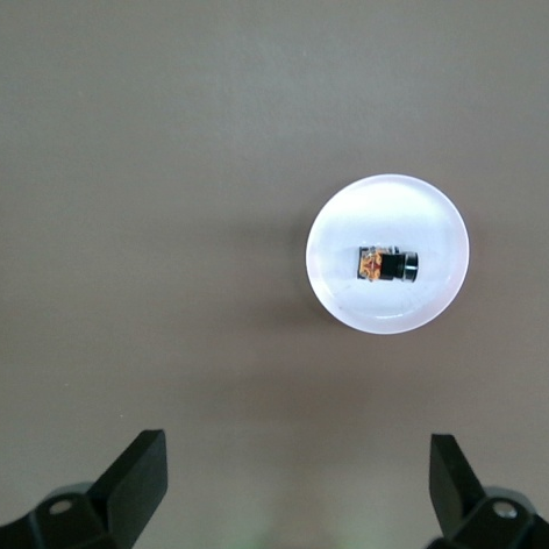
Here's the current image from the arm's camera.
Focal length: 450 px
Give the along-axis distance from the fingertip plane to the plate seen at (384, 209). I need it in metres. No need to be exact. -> 0.36m
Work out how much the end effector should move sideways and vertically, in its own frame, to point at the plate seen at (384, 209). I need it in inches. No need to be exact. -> right by 3in; up by 4in
